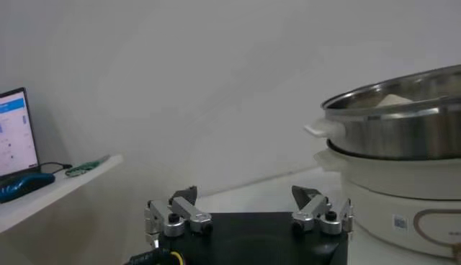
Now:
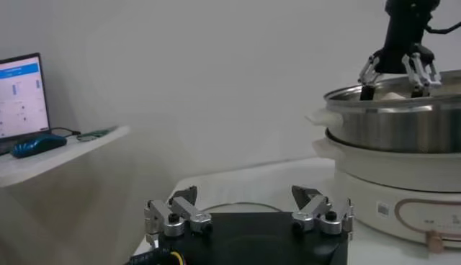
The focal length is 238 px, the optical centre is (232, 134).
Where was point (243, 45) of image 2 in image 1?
[232, 61]
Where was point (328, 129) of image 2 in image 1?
[329, 140]
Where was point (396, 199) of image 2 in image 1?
[414, 210]
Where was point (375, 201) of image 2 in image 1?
[391, 215]
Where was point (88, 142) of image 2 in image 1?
[78, 176]
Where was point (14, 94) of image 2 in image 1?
[0, 132]
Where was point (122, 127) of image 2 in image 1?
[114, 157]
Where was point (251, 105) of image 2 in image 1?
[246, 121]
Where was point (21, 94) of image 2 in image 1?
[7, 132]
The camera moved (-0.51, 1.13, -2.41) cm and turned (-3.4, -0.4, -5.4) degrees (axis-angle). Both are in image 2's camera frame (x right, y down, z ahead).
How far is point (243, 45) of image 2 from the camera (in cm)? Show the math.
Same point in image 1: (232, 61)
Lens distortion: small
Corrected for the turn = (232, 61) rotated by (3.4, 0.4, 5.4) degrees = (241, 46)
Shift in x = 241 - 243 = -2 px, too small to triangulate
Depth by eye ~ 68.2 cm
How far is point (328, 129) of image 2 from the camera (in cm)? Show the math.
Same point in image 1: (329, 140)
Lens distortion: small
Corrected for the turn = (329, 140) rotated by (3.4, 0.4, 5.4) degrees = (331, 135)
Shift in y = 135 - 129 = 6 px, too small to triangulate
Depth by eye ~ 46.6 cm
